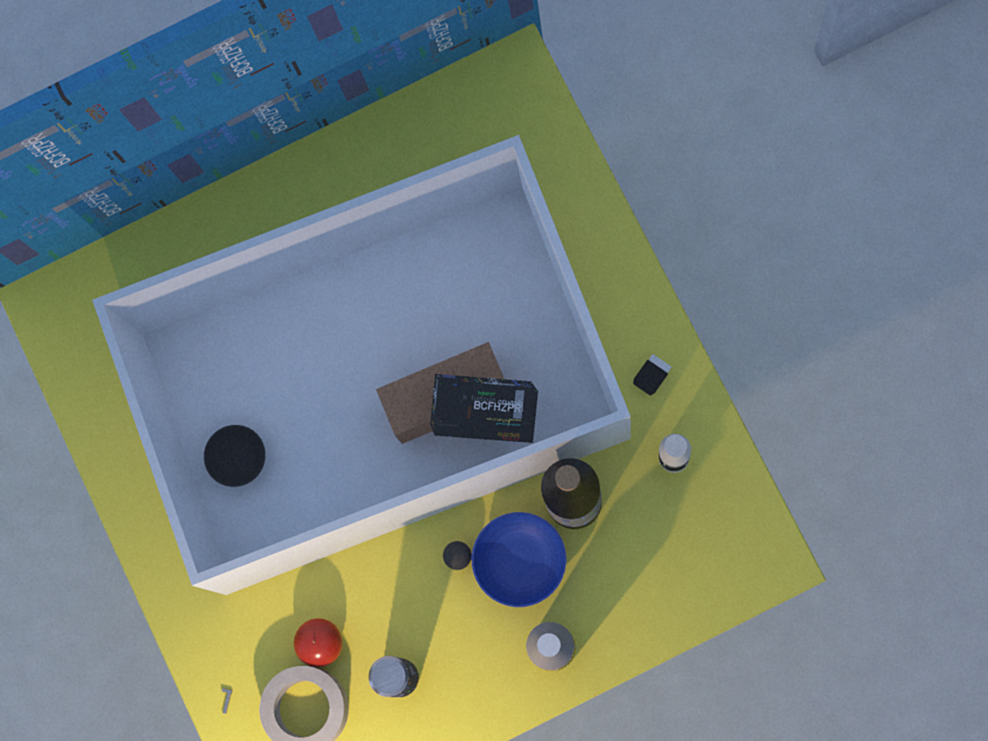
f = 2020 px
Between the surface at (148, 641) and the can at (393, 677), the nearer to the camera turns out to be the can at (393, 677).
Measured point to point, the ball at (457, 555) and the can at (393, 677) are 0.2 metres apart.
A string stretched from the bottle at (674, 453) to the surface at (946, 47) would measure 1.4 metres.
